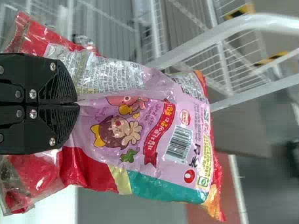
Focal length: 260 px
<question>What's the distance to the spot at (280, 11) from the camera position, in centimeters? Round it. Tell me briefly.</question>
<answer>That's 173 centimetres.</answer>
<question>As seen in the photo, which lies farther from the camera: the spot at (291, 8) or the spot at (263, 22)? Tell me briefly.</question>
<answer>The spot at (291, 8), I'd say.</answer>
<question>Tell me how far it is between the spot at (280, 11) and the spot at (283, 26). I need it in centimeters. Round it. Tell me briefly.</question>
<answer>Estimated: 168 centimetres.</answer>
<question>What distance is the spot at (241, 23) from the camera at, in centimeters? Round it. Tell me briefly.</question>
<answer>32 centimetres or so.</answer>
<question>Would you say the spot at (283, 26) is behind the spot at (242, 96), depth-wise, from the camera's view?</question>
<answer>No</answer>
